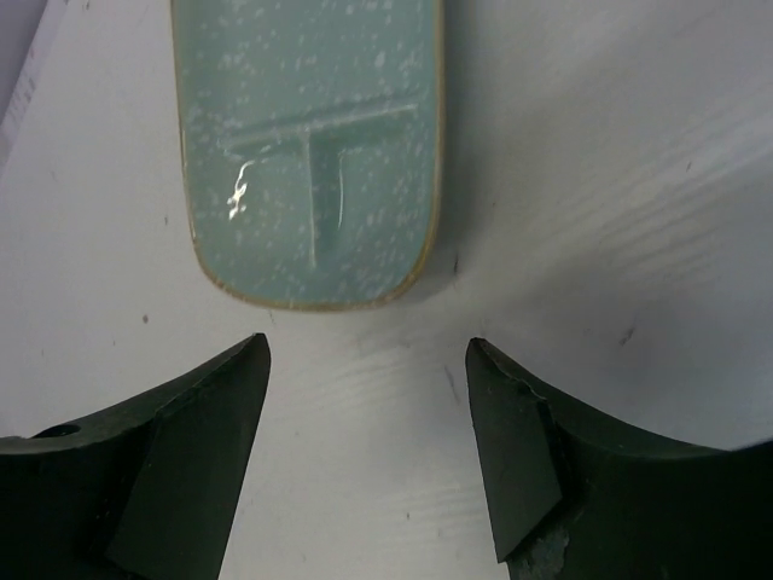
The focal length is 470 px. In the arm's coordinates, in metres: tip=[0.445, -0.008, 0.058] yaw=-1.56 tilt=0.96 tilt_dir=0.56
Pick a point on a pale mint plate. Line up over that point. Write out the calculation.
Pale mint plate: at (309, 97)
Where the gripper would land: (430, 332)
Error right in the image ≈ -0.049 m
Error up in the image ≈ 0.092 m
Image right, in the arm's axes = (cos(yaw), sin(yaw)) = (cos(-1.56), sin(-1.56)) = (0.011, -1.000)
Image up, in the arm's axes = (-sin(yaw), cos(yaw)) = (1.000, 0.011)
Move = error right · image right + error up · image up = -0.049 · (0.011, -1.000) + 0.092 · (1.000, 0.011) = (0.091, 0.050) m
New position = tip + move = (0.445, -0.008) + (0.091, 0.050) = (0.536, 0.042) m
Length of the move = √(0.091² + 0.050²) = 0.104 m
Lined up to begin with (within 0.02 m)? 0.104 ≥ 0.02, so no
